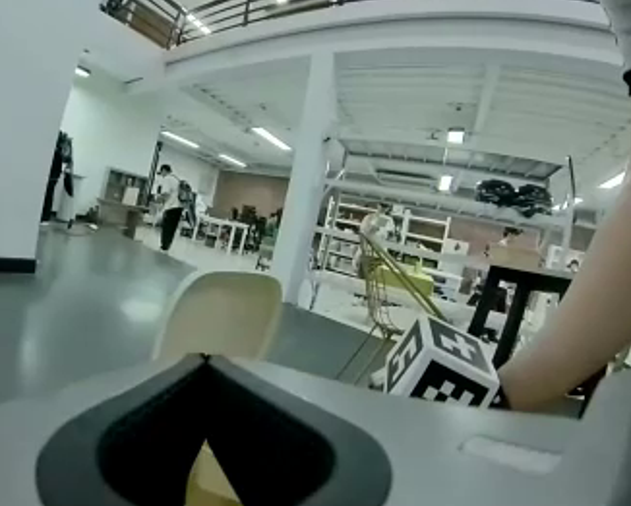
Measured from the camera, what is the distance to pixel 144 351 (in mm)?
1115

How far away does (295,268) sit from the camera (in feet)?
8.379

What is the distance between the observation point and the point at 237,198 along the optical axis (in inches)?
230.31

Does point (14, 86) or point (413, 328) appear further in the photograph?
point (14, 86)

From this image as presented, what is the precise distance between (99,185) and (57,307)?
353.4cm

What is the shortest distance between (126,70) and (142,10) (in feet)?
2.954

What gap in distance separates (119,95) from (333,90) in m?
3.483

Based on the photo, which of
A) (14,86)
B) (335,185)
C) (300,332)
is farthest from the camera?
(335,185)

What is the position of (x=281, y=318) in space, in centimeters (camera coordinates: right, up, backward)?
(-23.6, -49.3, -220.6)

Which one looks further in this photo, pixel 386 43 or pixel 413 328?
pixel 386 43

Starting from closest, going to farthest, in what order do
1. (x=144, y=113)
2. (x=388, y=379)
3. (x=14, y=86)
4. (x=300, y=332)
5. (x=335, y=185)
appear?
(x=388, y=379)
(x=14, y=86)
(x=300, y=332)
(x=335, y=185)
(x=144, y=113)

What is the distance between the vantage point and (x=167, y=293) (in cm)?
192.8

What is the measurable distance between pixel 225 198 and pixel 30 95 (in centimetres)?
492.7

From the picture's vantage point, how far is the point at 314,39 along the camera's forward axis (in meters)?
2.433

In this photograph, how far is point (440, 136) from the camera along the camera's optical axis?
409.1 centimetres

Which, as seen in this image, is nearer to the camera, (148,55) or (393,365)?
(393,365)

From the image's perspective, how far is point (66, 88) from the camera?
1.148m

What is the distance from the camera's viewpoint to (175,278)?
237.1 centimetres

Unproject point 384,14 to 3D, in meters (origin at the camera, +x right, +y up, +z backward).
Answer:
(0.743, 1.959, -2.153)

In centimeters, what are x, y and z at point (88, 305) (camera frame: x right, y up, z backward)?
(-119.4, -33.0, -125.9)

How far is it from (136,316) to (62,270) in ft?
2.587

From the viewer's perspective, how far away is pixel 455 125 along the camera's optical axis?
12.935 feet

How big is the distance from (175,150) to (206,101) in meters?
1.598
